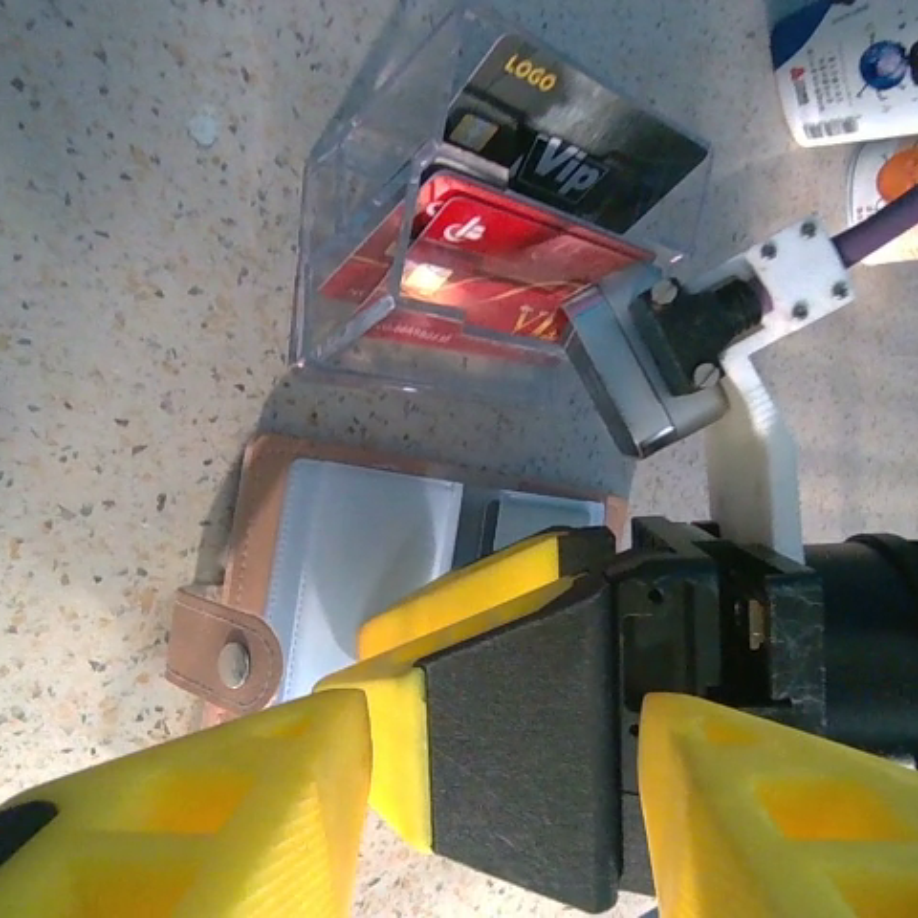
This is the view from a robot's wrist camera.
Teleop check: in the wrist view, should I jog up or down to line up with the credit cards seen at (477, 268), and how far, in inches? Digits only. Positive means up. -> 1.0
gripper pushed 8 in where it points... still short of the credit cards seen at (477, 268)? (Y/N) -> N.
